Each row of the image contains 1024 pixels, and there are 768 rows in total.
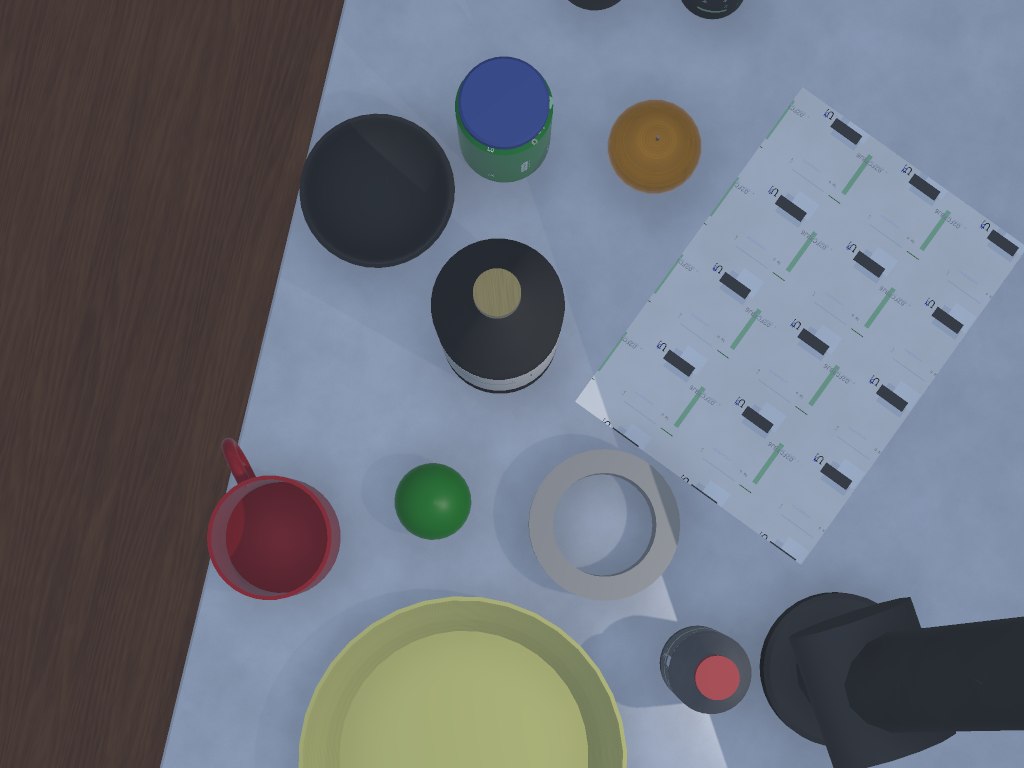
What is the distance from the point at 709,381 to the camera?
5.564 ft

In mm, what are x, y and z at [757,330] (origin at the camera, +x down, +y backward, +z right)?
(-41, -1698, 186)

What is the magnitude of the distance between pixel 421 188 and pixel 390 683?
0.374 m

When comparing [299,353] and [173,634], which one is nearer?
[299,353]

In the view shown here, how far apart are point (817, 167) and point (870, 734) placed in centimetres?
46.3

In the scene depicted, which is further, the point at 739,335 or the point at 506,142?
the point at 739,335

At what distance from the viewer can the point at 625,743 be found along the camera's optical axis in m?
1.634

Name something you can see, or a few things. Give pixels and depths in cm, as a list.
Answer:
- bottle [498,314]: 138.7 cm

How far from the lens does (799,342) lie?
5.570ft

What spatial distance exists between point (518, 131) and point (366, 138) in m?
0.179

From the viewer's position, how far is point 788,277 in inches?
66.97

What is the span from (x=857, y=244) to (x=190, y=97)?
1.105m

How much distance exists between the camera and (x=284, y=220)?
8.434ft

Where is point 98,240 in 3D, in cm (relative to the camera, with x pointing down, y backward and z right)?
(-16.5, -256.9, -47.4)

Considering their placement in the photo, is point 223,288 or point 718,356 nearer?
point 718,356

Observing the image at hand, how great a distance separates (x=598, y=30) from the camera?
67.47 inches

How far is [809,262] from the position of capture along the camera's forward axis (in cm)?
170.2

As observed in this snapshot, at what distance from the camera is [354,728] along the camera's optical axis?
5.496ft
